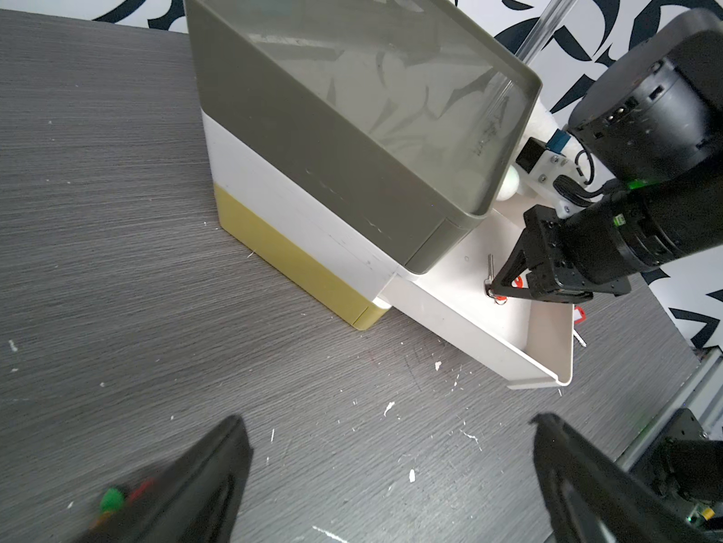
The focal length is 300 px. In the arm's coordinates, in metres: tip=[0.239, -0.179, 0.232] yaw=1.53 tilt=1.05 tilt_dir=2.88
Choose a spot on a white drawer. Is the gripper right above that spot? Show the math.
White drawer: pixel (531, 361)
Where the gripper would land: (298, 446)
Gap right in the image: about 0.163 m
Gap up in the image: about 0.056 m
Image right, in the arm's axes = (cos(yaw), sin(yaw)) = (cos(1.53), sin(1.53)) = (0.041, 0.999)
Image up, in the arm's axes = (-sin(yaw), cos(yaw)) = (-0.999, 0.041)
Move = gap right * image right + gap up * image up = 0.163 * (0.041, 0.999) + 0.056 * (-0.999, 0.041) = (-0.049, 0.165) m
Target = tip + move = (0.239, -0.179) + (-0.049, 0.165) = (0.190, -0.014) m
Distance to move = sqrt((-0.049)^2 + 0.165^2) = 0.172 m
Lined up (within 0.02 m)? 0.172 >= 0.02, so no
